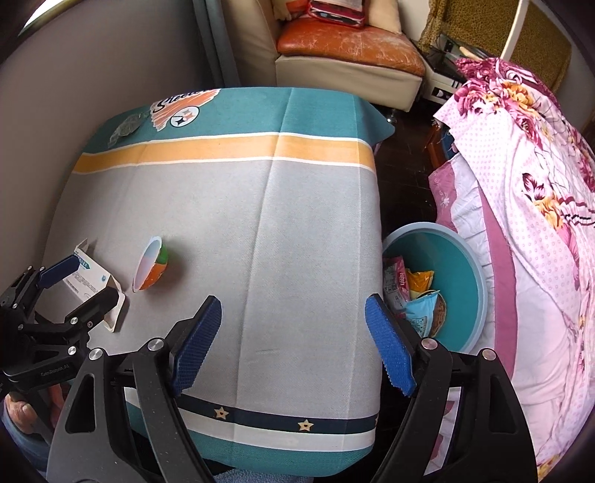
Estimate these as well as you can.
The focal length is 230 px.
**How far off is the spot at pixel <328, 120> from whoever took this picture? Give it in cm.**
32.6

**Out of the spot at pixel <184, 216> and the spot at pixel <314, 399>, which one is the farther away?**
spot at pixel <184, 216>

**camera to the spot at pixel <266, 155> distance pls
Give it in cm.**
30.0

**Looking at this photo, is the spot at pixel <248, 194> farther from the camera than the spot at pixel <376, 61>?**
no

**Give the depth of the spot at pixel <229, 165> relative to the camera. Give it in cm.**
29.7

